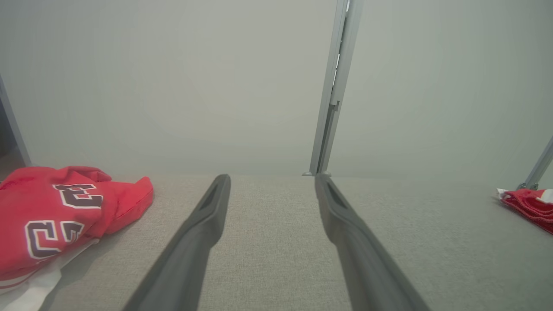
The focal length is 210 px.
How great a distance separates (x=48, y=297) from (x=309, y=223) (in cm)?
29.6

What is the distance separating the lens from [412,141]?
0.759 metres

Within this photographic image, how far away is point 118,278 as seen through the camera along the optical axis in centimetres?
21.1

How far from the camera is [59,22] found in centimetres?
51.1

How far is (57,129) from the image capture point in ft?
2.057

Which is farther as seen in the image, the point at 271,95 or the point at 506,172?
the point at 506,172

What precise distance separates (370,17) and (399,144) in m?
0.430

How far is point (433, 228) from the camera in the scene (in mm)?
322

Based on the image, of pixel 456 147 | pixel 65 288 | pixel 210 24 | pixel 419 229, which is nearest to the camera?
pixel 65 288

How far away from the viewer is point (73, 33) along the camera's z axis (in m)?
0.527

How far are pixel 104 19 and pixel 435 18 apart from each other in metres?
0.928

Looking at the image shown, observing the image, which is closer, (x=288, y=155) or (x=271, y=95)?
(x=271, y=95)

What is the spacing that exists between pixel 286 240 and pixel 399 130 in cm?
66.4

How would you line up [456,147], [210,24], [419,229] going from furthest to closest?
1. [456,147]
2. [210,24]
3. [419,229]

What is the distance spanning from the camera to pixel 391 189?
43.7 cm

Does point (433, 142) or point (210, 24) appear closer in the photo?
point (210, 24)

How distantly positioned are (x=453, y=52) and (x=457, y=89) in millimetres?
122

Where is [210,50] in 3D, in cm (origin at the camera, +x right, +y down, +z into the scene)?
(-18.8, -32.5, 58.7)

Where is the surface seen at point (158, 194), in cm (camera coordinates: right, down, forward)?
(-19.9, 4.8, 35.3)

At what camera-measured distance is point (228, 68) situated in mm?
612

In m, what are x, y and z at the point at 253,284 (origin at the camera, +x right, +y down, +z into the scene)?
(-0.024, 0.123, 0.217)

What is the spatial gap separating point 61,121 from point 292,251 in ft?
2.655

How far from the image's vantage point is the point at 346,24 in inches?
23.92
